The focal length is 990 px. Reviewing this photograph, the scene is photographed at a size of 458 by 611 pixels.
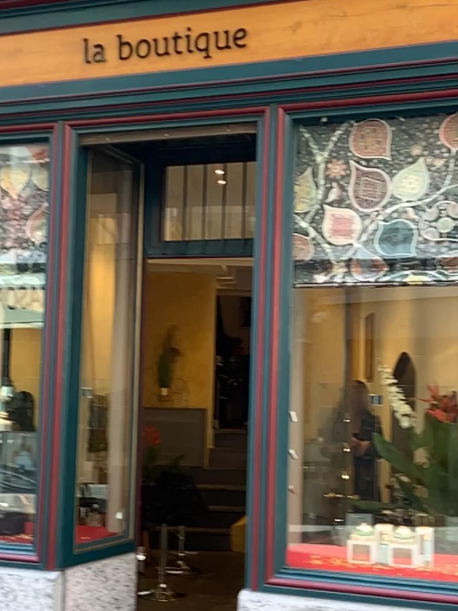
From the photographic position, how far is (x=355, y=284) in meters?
4.38

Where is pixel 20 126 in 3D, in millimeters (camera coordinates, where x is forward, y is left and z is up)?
(4819, 1013, 867)

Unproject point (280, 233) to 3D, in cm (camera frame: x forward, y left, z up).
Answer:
(431, -22, 31)

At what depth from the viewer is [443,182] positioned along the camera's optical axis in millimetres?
4230

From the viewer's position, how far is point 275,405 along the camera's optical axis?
4248 mm

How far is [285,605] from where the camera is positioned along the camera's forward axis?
409cm

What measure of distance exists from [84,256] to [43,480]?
1.08 m

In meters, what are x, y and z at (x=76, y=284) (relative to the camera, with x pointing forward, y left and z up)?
(4.72, 0.73, 0.10)

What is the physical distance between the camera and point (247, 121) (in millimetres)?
4442

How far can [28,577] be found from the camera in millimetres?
4548

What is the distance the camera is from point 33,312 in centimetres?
490

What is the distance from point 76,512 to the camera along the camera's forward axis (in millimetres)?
4797

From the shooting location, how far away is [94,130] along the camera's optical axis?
468 cm
